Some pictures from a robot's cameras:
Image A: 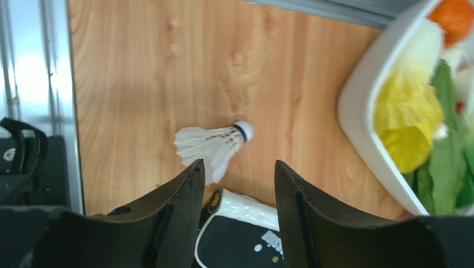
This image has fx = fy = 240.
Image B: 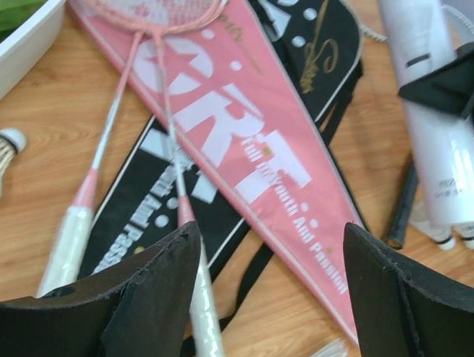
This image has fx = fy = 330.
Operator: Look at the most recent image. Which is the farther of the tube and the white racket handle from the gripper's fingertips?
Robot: The tube.
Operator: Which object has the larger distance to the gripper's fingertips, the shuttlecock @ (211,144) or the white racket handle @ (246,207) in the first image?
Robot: The white racket handle.
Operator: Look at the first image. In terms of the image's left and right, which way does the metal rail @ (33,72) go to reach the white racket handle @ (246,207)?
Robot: Right.
